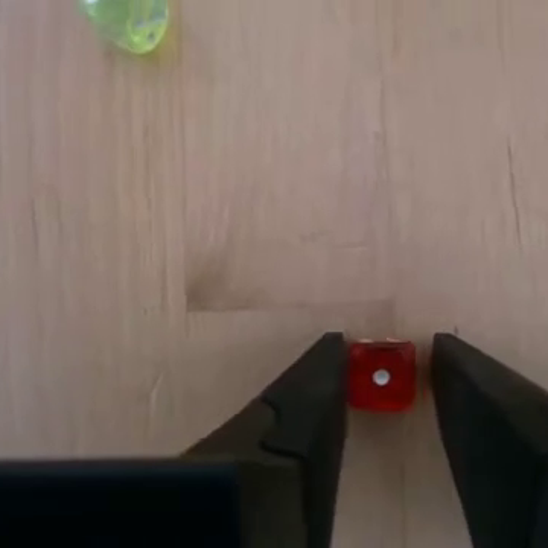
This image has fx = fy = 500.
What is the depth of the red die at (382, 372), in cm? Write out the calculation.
True span ≈ 1.4 cm
Edge pixels: (382, 341), (382, 410)
Apparent span = 410 − 341 = 69 px
Depth = focal length × true span / apparent span = 500 × 1.4 / 69 = 10.1 cm
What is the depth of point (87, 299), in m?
0.11
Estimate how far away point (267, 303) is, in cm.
10.8
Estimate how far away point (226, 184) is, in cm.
11.2
